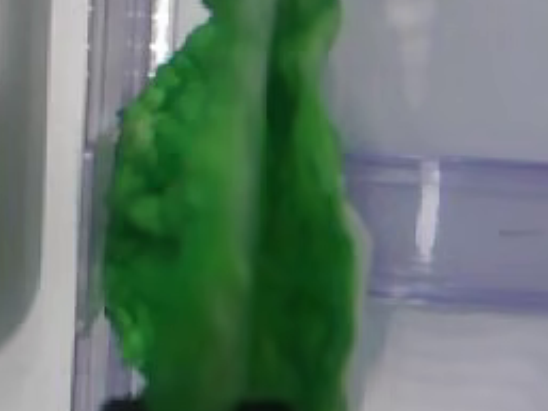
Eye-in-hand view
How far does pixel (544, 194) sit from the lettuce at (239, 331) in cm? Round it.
~13 centimeters
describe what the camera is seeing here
A close, slightly blurry view of a ruffled green lettuce leaf in front of clear and white plastic-looking surfaces, with dark tips at the bottom edge.
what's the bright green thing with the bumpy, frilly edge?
It looks like a leaf of lettuce.
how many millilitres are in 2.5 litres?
There are 2500 millilitres in 2.5 litres.
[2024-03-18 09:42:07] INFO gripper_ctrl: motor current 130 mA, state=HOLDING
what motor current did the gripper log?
The log shows a motor current of 130 mA.
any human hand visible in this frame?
No, there's no human hand in view.
